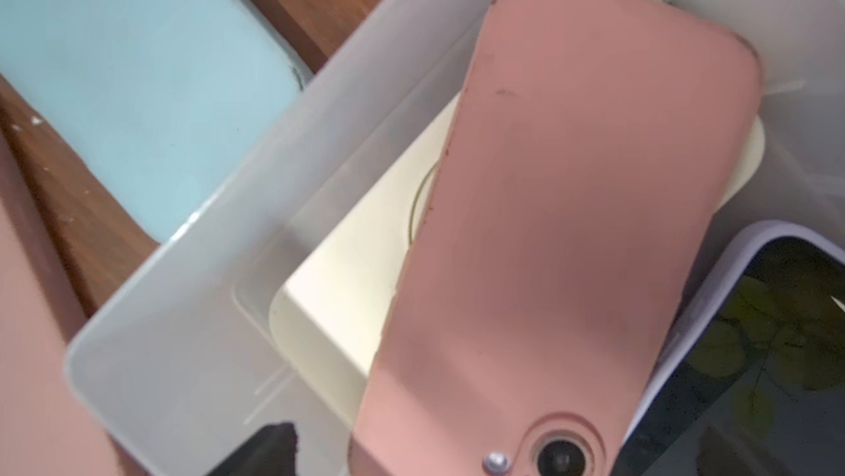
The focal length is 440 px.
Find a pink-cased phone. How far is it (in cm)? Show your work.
Location: (613, 91)
Opposite edges: (426, 214), (674, 313)
Apparent size = sqrt((674 - 426)^2 + (313 - 214)^2) = 267 px
Physical size: about 7.4 cm
Distance from the camera = focal length * physical size / apparent size = 440 * 7.4 / 267 = 12.2 cm
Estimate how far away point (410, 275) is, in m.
0.12
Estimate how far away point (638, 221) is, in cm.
12.1
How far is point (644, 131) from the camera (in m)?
0.12
